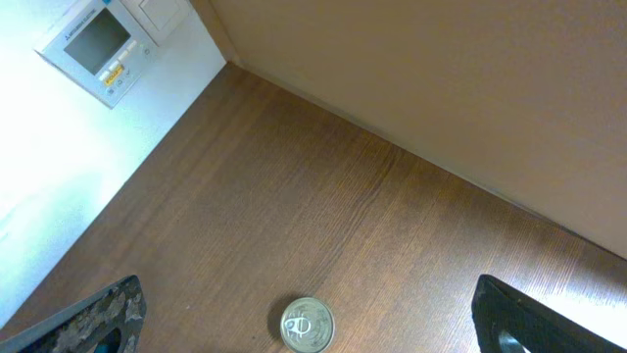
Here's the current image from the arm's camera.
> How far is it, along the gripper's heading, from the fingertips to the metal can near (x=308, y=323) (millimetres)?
246 millimetres
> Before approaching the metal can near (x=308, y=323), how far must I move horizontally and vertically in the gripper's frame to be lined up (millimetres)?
left: 5 millimetres; down: 301 millimetres
